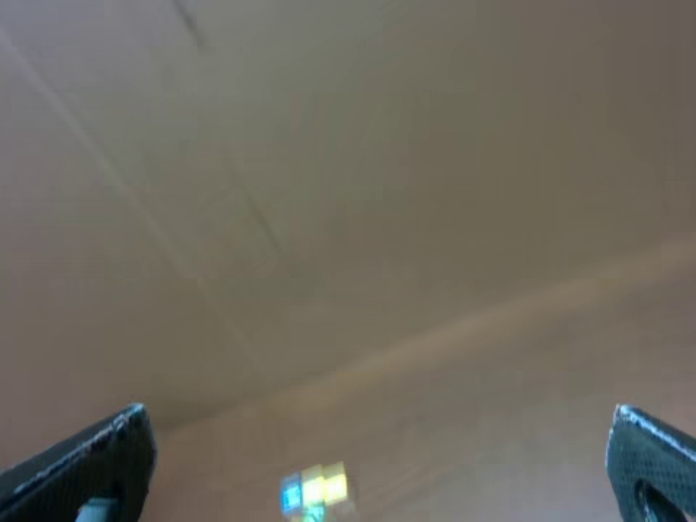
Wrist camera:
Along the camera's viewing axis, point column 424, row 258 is 71 cm out.
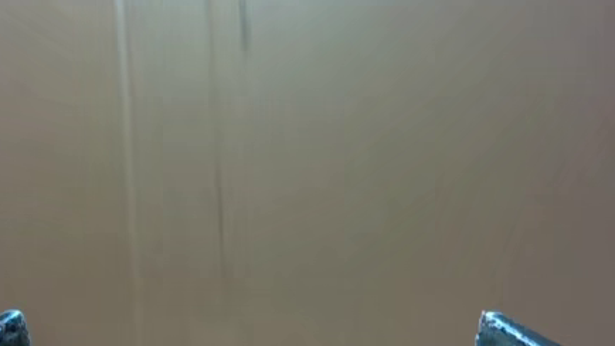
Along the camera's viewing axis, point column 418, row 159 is 63 cm out.
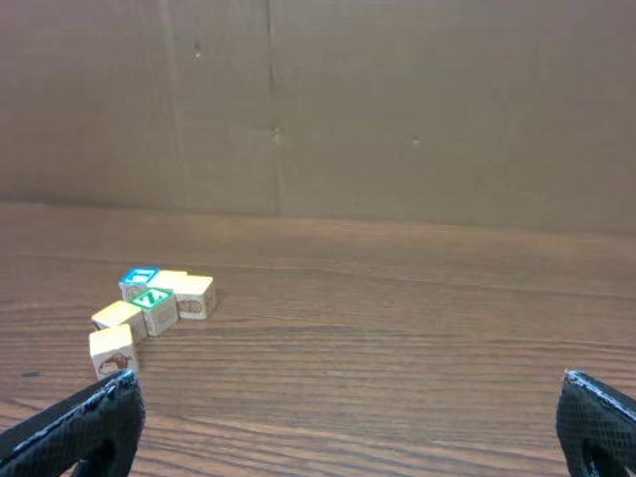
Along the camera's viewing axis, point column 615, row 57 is 48 cm out.
